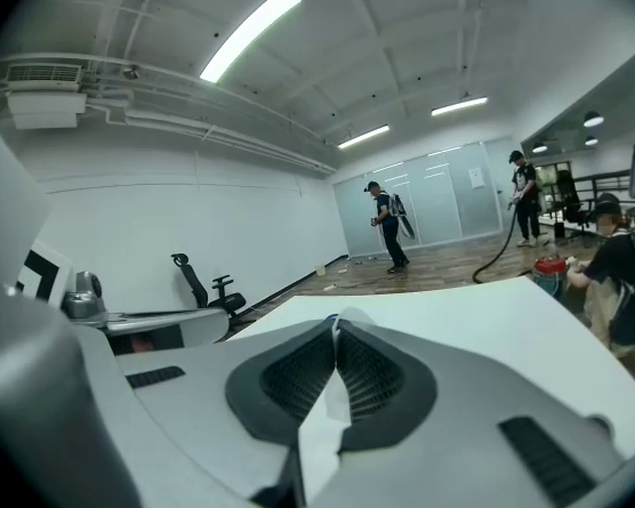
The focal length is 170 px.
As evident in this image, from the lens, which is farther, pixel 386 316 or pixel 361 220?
pixel 361 220

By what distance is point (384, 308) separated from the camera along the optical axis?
474 millimetres

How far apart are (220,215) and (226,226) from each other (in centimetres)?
19.6

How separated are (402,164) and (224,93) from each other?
13.473 ft

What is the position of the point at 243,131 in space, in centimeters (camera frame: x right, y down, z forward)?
(-135.5, -211.0, 252.3)

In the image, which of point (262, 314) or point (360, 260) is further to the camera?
point (360, 260)

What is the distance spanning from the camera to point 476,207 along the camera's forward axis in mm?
2970

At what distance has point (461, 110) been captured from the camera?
2.473 metres

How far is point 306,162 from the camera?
3.709 metres

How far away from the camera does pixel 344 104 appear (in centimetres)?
296.1

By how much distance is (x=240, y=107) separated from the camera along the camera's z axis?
218.5 centimetres

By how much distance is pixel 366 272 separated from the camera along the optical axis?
3.285 metres

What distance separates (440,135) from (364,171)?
220.8 centimetres

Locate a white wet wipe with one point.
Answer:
(321,435)

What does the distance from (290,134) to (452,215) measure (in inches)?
170.01

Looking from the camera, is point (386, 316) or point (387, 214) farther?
point (387, 214)

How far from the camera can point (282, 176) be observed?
3.585 metres

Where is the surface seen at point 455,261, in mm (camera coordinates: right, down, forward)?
(2263, 179, 2350)
